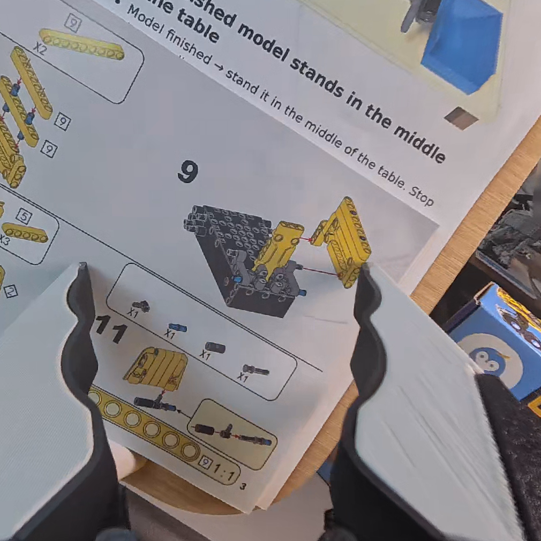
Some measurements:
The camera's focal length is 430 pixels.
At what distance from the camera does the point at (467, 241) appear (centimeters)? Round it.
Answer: around 15 cm
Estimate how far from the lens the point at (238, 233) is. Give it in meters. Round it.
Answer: around 0.14 m
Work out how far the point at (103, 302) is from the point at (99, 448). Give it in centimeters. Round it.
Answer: around 8 cm
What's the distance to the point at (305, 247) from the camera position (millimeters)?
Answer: around 146 mm
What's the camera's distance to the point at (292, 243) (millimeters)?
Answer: around 145 mm
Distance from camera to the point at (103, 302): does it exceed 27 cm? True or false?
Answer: false
